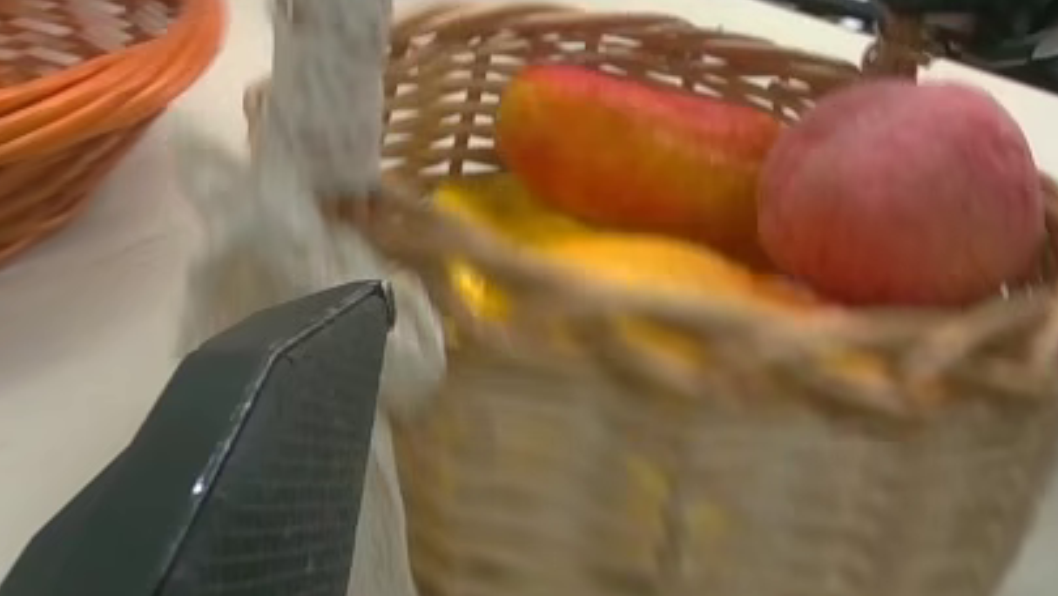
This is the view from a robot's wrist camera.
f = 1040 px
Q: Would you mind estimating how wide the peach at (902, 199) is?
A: Roughly 0.062 m.
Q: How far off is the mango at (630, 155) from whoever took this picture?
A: 0.277 m from the camera.
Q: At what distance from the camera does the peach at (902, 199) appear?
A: 0.221 m, roughly.
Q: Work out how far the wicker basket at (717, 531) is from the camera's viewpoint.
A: Looks like 0.163 m.
